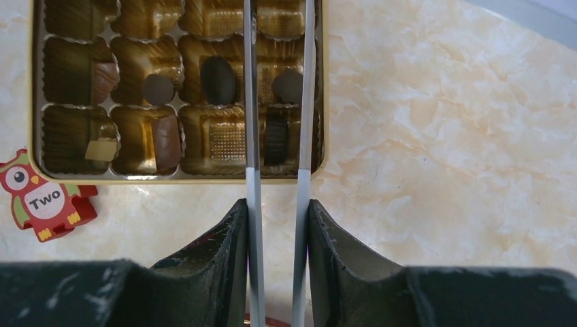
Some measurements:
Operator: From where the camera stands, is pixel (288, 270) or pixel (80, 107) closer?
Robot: Pixel (80, 107).
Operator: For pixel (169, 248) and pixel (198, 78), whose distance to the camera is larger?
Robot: Pixel (169, 248).
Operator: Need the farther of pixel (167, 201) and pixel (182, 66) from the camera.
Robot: Pixel (167, 201).
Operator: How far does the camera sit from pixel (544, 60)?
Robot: 22.4 cm.
